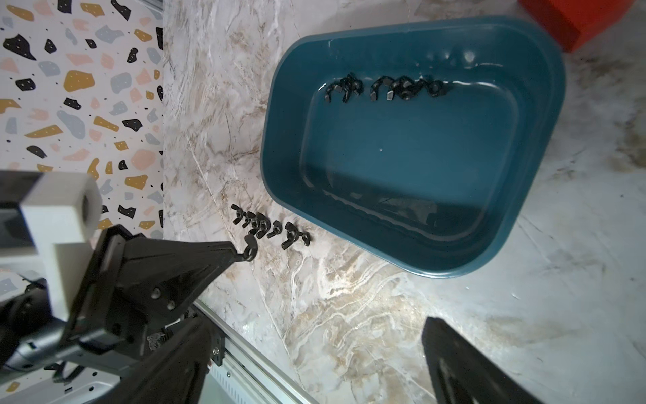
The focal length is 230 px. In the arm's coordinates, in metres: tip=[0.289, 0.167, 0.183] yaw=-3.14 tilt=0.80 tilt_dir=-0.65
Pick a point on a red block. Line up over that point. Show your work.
Red block: at (573, 20)
Going straight down, the gripper lands at: (402, 271)
Gap right in the image: about 0.091 m
Gap up in the image: about 0.156 m
Image right, in the arm's axes = (cos(yaw), sin(yaw)) = (cos(-3.14), sin(-3.14)) = (-1.000, -0.002)
Image up, in the arm's axes = (-sin(yaw), cos(yaw)) = (0.002, -1.000)
Move = gap right * image right + gap up * image up = 0.091 * (-1.000, -0.002) + 0.156 * (0.002, -1.000) = (-0.091, -0.156) m
New position = tip + move = (0.289, 0.167) + (-0.091, -0.156) = (0.198, 0.011) m
Length of the move = sqrt((-0.091)^2 + (-0.156)^2) = 0.181 m
Lined up before the move (within 0.02 m)? 0.181 >= 0.02, so no
